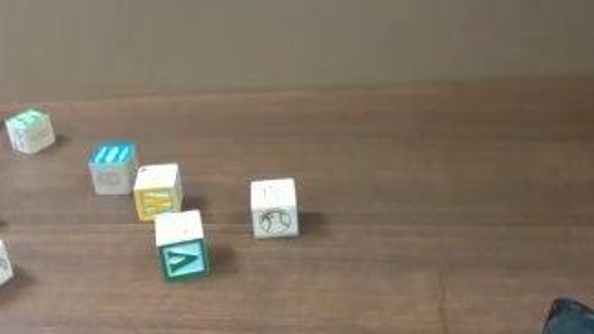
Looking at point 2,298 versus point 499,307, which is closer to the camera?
point 499,307

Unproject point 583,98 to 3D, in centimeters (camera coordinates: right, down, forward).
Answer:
(26.3, -6.5, 56.2)

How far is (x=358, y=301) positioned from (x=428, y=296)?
0.133ft

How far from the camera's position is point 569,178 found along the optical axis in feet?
1.49

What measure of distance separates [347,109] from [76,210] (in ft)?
0.87

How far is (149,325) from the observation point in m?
0.35

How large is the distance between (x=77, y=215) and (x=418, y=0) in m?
0.37

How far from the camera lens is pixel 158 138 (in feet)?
1.79

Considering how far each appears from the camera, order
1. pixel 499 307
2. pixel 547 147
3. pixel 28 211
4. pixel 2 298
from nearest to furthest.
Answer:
pixel 499 307 < pixel 2 298 < pixel 28 211 < pixel 547 147

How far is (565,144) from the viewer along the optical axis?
1.630ft

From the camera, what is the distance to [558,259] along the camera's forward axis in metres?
0.38

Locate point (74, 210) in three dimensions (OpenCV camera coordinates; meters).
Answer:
(-0.173, 0.033, 0.455)

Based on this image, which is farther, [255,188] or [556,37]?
[556,37]

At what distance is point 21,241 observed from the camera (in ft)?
1.39

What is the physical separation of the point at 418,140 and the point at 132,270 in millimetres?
260

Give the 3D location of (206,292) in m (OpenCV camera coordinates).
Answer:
(-0.056, 0.076, 0.371)

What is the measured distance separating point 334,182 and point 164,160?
5.96 inches

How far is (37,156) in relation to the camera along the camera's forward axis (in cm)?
53.1

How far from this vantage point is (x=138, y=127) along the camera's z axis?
567 mm

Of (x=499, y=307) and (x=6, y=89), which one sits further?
(x=6, y=89)

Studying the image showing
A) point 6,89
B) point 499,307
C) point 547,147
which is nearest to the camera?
point 499,307

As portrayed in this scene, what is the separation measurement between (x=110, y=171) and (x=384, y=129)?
239 millimetres

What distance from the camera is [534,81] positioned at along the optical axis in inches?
23.65
